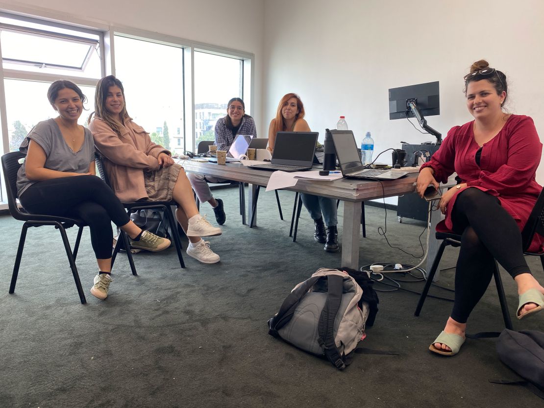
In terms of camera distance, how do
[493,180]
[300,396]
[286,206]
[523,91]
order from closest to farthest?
[300,396], [493,180], [523,91], [286,206]

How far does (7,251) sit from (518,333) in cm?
297

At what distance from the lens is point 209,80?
5387 millimetres

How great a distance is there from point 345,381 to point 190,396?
0.51 meters

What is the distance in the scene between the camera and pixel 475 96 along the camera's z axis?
1563 mm

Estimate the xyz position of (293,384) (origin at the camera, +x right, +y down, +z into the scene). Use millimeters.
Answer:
(71, 593, 1245)

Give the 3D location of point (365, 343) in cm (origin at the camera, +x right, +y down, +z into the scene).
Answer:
(37, 55, 150)

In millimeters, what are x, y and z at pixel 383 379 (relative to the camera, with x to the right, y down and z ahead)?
(374, 591, 1278)

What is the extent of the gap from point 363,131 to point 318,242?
214cm

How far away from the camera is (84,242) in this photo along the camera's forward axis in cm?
278

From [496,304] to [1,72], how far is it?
4350mm

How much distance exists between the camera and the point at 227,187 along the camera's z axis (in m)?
5.64

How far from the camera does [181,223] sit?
257 centimetres

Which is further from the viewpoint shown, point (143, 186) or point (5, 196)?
point (5, 196)

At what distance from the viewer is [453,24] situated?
3.68m

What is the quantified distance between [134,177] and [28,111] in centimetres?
258

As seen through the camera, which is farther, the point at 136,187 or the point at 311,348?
the point at 136,187

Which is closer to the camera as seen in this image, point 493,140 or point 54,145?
point 493,140

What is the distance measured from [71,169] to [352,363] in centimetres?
164

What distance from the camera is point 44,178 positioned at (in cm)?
182

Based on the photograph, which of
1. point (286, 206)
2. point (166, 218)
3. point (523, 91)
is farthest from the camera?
point (286, 206)

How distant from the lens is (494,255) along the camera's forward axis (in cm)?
134

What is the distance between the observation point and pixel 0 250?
8.54 feet
